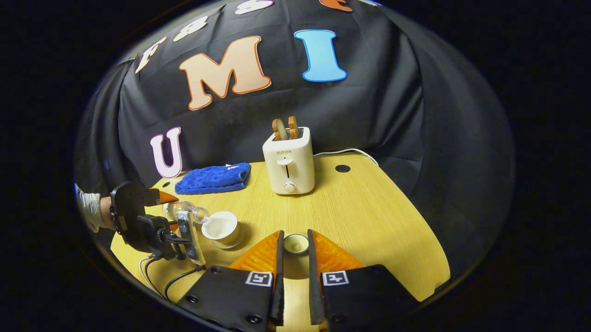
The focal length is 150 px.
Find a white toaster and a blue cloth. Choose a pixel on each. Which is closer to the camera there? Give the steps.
White toaster: at (288, 153), depth ≈ 35.4 cm
Blue cloth: at (214, 179), depth ≈ 53.2 cm
Compare the depths: 35.4 < 53.2
Closer: white toaster
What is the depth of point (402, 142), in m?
0.537
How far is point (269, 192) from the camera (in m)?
0.463
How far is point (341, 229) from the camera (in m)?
0.284
